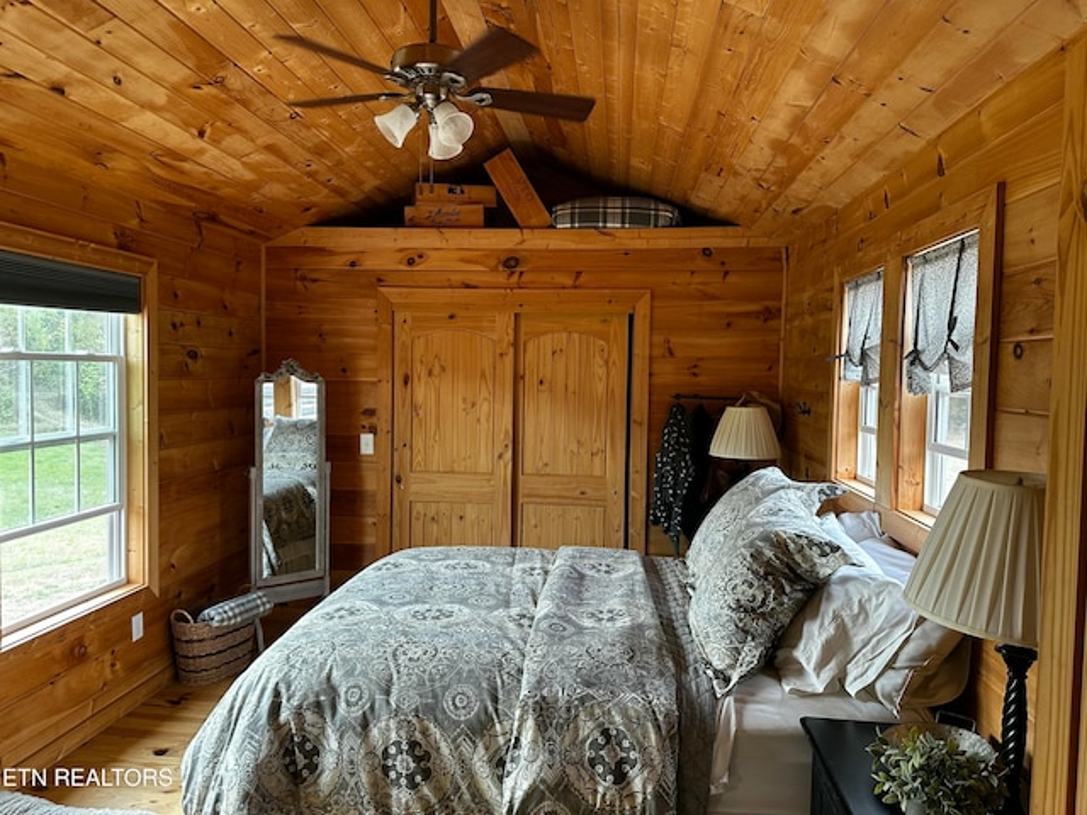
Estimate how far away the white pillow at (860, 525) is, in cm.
252.0
